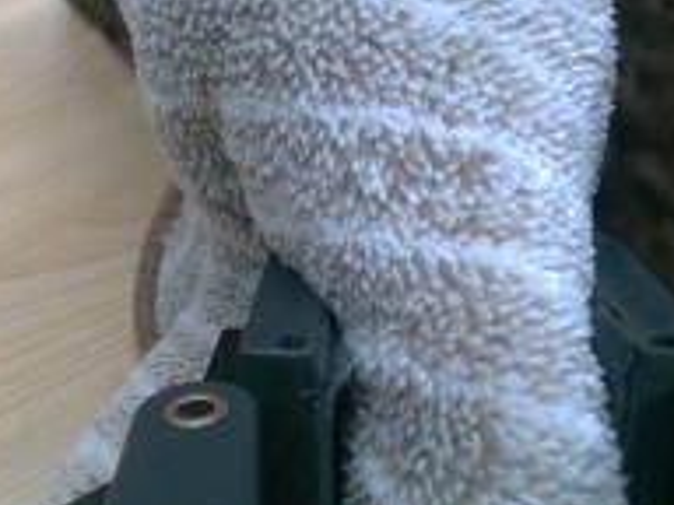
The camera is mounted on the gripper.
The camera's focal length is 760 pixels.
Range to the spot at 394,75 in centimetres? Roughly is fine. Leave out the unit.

8

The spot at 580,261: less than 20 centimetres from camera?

Yes

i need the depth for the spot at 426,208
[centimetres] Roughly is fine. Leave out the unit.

8

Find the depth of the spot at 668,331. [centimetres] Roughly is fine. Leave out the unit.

8

